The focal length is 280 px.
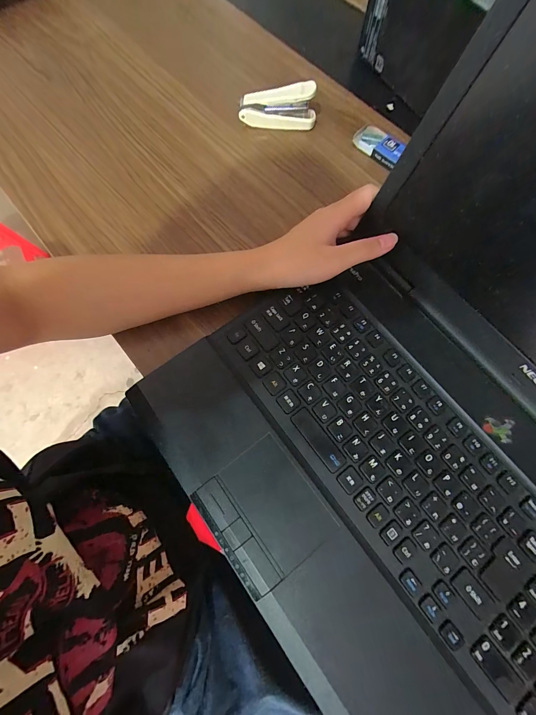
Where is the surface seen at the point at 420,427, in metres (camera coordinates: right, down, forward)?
(0.124, 0.057, 0.230)

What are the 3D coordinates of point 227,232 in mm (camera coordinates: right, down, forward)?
(-46, -145, 331)

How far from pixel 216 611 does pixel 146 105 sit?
0.686 metres

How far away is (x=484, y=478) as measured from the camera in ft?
0.721

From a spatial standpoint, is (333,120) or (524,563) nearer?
(524,563)

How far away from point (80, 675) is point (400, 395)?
33.5 cm

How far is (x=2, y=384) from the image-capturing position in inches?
41.60

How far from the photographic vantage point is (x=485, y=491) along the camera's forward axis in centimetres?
21.7

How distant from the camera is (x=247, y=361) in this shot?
247 millimetres

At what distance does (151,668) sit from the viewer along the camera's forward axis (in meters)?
0.304

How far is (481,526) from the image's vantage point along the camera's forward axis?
21.0cm

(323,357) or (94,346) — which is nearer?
(323,357)

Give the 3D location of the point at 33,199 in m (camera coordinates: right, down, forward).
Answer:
(-0.281, -0.189, 0.343)

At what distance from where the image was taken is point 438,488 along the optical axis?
21.8 centimetres

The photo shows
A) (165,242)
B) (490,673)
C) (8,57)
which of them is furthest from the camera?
(8,57)

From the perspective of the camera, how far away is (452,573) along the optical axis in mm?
201

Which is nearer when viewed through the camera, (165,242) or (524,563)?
(524,563)

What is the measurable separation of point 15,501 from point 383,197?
361 millimetres

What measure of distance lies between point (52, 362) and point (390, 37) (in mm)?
1274

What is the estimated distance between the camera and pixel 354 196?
0.789ft

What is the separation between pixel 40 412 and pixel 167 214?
3.519ft

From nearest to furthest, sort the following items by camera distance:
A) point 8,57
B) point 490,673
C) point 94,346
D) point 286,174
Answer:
point 490,673 → point 286,174 → point 8,57 → point 94,346

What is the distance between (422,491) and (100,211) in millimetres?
425
